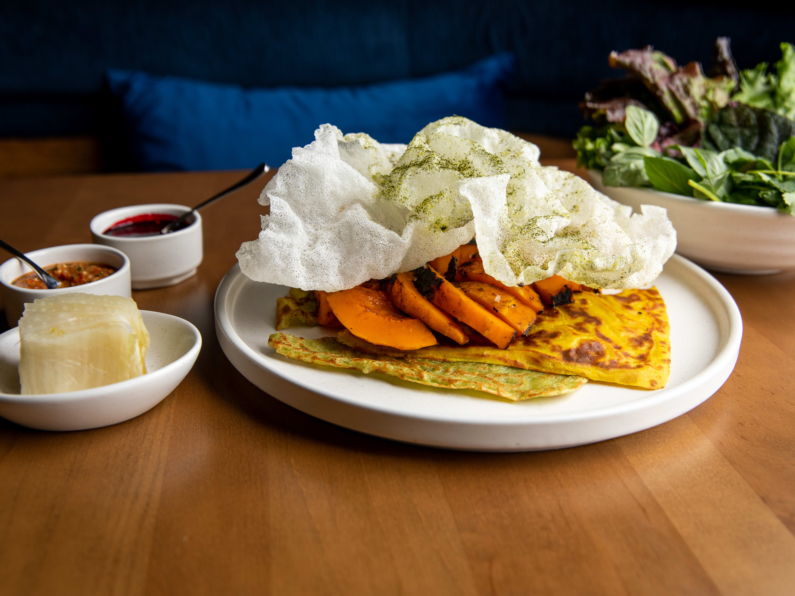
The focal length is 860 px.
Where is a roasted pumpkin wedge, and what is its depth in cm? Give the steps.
Location: (378, 319)
Opposite edges: (327, 295), (435, 345)
Size in the image = √((435 − 327)² + (345 − 295)²) = 119 px
True size ≈ 6.3 cm
Distance from the camera = focal length × true size ÷ size in the image = 860 × 6.3 ÷ 119 = 45.5 cm
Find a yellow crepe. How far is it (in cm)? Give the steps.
Location: (576, 340)
Opposite edges: (342, 342), (669, 335)
Size in the image = √((669 − 342)² + (342 − 335)²) = 327 px
True size ≈ 17.4 cm
Distance from the camera = focal length × true size ÷ size in the image = 860 × 17.4 ÷ 327 = 45.8 cm
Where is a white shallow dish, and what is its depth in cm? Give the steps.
Location: (482, 410)
Opposite edges: (247, 378), (728, 374)
Size in the image = √((728 − 247)² + (378 − 374)²) = 481 px
True size ≈ 23.6 cm
Distance from the camera = focal length × true size ÷ size in the image = 860 × 23.6 ÷ 481 = 42.2 cm
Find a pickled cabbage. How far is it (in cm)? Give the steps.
Location: (79, 342)
Opposite edges: (21, 353), (148, 331)
Size in the image = √((148 − 21)² + (353 − 331)²) = 129 px
True size ≈ 6.0 cm
Distance from the camera = focal length × true size ÷ size in the image = 860 × 6.0 ÷ 129 = 40.0 cm
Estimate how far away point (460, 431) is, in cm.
38.7
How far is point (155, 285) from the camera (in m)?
0.57
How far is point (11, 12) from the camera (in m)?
1.05
